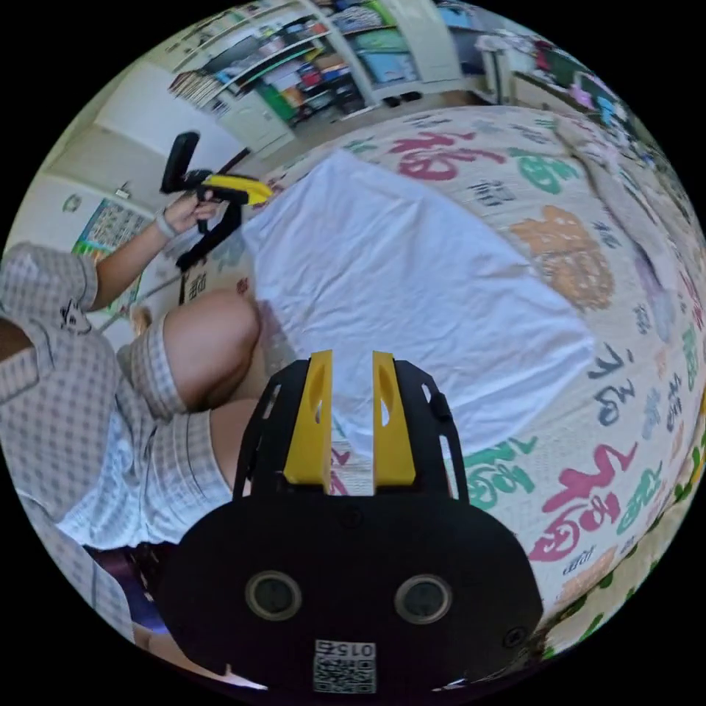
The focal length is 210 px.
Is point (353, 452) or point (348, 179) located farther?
point (348, 179)

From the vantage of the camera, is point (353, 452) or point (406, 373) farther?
point (353, 452)

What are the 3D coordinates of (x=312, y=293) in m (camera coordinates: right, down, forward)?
(-0.063, -0.099, 0.301)

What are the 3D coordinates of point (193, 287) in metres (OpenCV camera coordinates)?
(-0.459, -0.200, 0.465)

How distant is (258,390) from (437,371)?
296 mm

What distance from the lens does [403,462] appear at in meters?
0.063

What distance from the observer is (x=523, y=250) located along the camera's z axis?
198 mm

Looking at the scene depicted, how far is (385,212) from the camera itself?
27.2cm

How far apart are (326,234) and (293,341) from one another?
18.4 cm

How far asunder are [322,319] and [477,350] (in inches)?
8.22

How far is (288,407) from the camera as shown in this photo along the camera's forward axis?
0.265 feet

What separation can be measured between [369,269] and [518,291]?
0.649ft

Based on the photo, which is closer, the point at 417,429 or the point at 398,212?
the point at 417,429

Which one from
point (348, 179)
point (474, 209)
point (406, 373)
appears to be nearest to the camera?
point (406, 373)

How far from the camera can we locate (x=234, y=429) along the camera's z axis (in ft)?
0.747

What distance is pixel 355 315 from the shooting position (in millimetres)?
272

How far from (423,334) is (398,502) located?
0.214 m

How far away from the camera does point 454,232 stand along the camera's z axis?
9.17 inches

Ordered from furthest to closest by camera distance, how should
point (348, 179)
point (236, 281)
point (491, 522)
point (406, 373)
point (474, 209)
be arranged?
point (236, 281), point (348, 179), point (474, 209), point (406, 373), point (491, 522)

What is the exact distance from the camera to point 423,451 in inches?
2.58

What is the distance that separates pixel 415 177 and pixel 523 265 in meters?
0.228

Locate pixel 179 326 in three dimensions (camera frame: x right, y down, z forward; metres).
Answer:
(-0.281, -0.050, 0.258)

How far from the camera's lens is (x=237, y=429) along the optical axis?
22.9 centimetres
